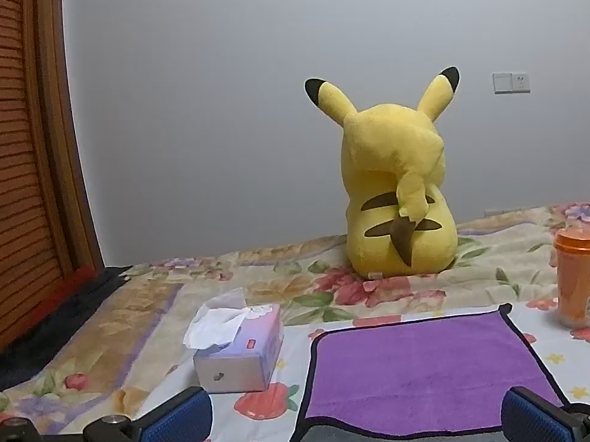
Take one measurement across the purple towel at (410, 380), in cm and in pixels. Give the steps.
Actual size ≈ 29.6 cm
Opposite edges: (305, 396), (539, 361)
Apparent size = √((539 − 305)² + (396 − 361)²) = 237 px
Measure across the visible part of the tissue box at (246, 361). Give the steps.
Actual size ≈ 7.4 cm
Opposite edges: (235, 337), (261, 390)
Apparent size = √((261 − 235)² + (390 − 337)²) = 59 px
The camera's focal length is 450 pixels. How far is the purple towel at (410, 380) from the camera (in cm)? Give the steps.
Distance = focal length × actual size / apparent size = 450 × 29.6 / 237 = 56.2 cm
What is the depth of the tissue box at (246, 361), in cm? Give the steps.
Distance = focal length × actual size / apparent size = 450 × 7.4 / 59 = 56.4 cm
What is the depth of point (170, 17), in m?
1.586
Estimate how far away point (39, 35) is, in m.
0.745
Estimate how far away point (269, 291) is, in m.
0.955
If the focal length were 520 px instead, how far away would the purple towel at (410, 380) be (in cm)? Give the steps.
Distance = focal length × actual size / apparent size = 520 × 29.6 / 237 = 64.9 cm
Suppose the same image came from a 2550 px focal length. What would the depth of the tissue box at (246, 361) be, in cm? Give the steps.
Distance = focal length × actual size / apparent size = 2550 × 7.4 / 59 = 319.8 cm
